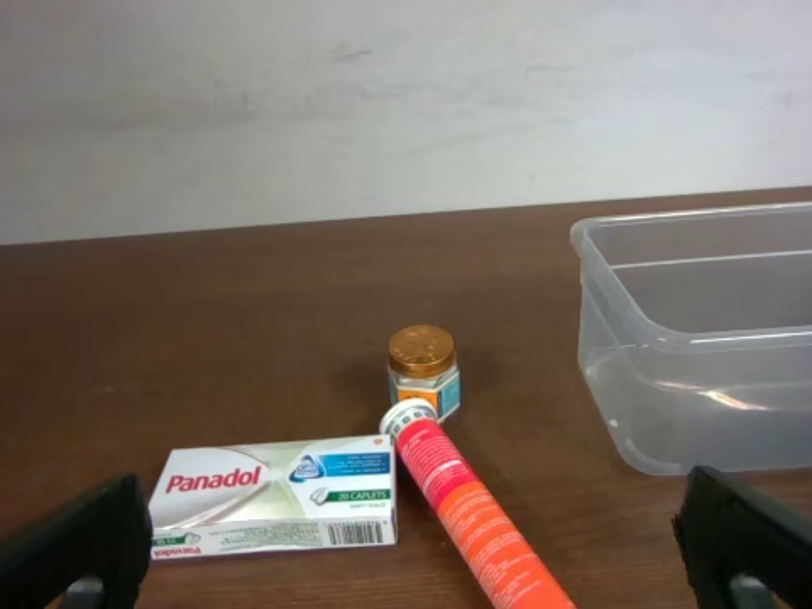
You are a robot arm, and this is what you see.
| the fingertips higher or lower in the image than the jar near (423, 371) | lower |
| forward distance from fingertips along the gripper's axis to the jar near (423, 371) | 19.7cm |
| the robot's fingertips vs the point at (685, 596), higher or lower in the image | higher |
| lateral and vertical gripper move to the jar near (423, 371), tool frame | right 0.4cm; down 10.1cm |
